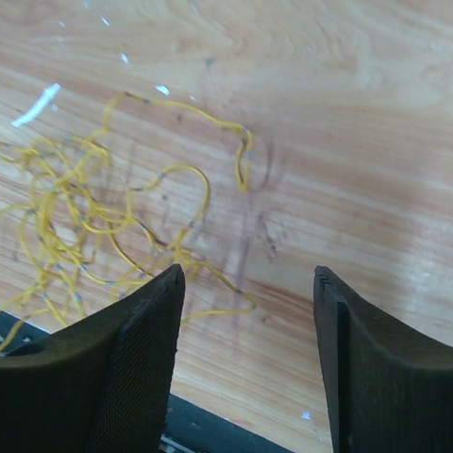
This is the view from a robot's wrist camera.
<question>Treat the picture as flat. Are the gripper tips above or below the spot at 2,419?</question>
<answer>above</answer>
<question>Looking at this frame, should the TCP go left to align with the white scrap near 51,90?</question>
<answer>yes</answer>
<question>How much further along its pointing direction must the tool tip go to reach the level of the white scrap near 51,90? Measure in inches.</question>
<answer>4.1</answer>
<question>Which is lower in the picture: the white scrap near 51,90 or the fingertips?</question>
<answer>the fingertips</answer>
